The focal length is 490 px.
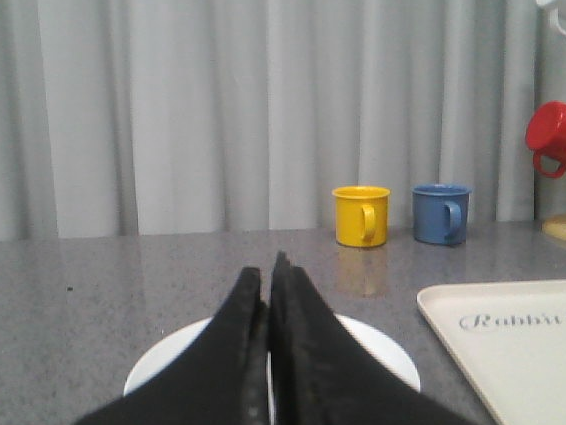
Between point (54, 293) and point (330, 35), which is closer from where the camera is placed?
point (54, 293)

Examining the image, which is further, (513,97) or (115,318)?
(513,97)

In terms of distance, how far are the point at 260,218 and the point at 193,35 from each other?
288 mm

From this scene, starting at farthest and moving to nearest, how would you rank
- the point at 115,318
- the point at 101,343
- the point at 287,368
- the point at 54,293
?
the point at 54,293, the point at 115,318, the point at 101,343, the point at 287,368

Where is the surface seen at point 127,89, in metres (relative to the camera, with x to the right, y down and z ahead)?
(-0.230, -0.182, 0.715)

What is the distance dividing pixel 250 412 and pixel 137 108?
69.9 cm

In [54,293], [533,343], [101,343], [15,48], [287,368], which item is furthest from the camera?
[15,48]

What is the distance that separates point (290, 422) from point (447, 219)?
1.933ft

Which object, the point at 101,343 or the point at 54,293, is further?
the point at 54,293

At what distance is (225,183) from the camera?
0.756m

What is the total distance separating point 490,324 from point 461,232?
0.242m

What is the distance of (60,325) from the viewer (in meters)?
0.453

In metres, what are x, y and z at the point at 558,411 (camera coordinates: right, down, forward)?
(0.163, 0.118, 0.301)

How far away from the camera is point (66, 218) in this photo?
0.751 m

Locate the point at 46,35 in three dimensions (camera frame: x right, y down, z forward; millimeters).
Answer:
(-331, -248, 676)

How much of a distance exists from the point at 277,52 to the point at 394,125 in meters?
0.203

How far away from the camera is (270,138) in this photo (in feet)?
2.399

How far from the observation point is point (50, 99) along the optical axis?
2.281 feet

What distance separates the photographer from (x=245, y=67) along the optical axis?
720 millimetres

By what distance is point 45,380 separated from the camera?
36.2cm

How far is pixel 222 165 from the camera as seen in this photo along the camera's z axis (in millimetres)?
746

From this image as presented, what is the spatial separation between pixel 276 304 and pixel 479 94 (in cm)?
70.6

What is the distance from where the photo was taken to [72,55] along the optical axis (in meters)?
0.687
